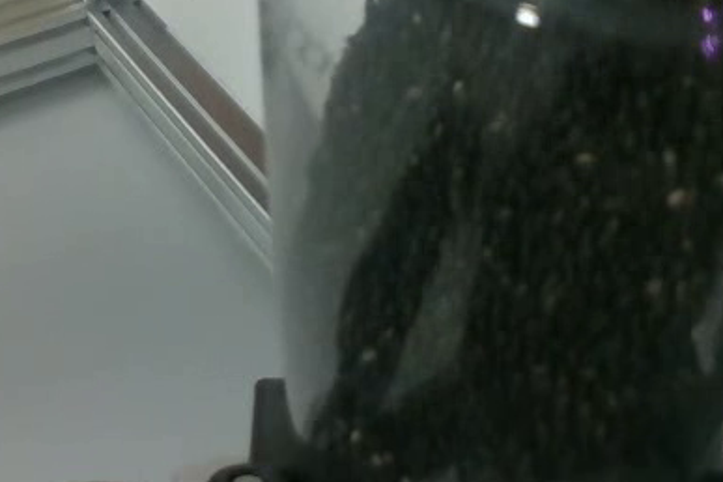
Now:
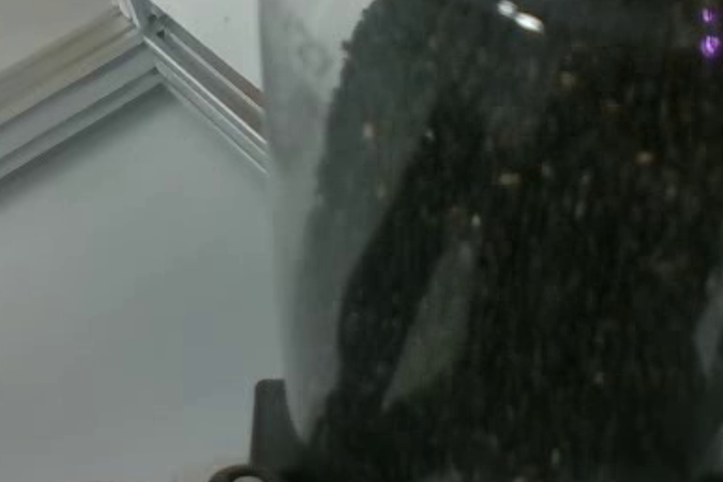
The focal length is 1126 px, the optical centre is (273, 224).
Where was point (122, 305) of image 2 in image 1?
[20, 273]
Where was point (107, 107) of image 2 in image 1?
[37, 76]
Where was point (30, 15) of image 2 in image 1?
out of view
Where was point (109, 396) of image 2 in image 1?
out of view
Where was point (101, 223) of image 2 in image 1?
[12, 189]
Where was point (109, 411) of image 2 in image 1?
out of view
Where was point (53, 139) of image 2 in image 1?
out of view
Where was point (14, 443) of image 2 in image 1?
out of view
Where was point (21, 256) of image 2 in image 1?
out of view
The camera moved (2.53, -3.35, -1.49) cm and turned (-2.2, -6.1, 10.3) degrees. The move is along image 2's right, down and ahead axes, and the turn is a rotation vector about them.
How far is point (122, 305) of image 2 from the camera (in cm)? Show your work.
Match in image 1: (20, 273)
Lens distortion: small
Without the rotation = (20, 273) rotated by (2.2, 6.1, -10.3) degrees = (152, 262)
Disparity in y = 262 - 305 = -43 px
Pixels from centre = 262 - 224 = 38 px
Depth = (focal length * move down - pixels from centre * move ahead) / disparity = (1126 * (-3.35) - 38 * (-1.49)) / (-43) = (-3772.1 - (-56.62)) / (-43) = -3715.48 / (-43) = 86.4 cm
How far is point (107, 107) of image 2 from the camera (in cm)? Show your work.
Match in image 1: (37, 76)
Lens distortion: small
Without the rotation = (37, 76) rotated by (2.2, 6.1, -10.3) degrees = (132, 68)
Disparity in y = 68 - 107 = -39 px
Pixels from centre = 68 - 224 = -156 px
Depth = (focal length * move down - pixels from centre * move ahead) / disparity = (1126 * (-3.35) - (-156) * (-1.49)) / (-39) = (-3772.1 - 232.44) / (-39) = -4004.54 / (-39) = 102.7 cm
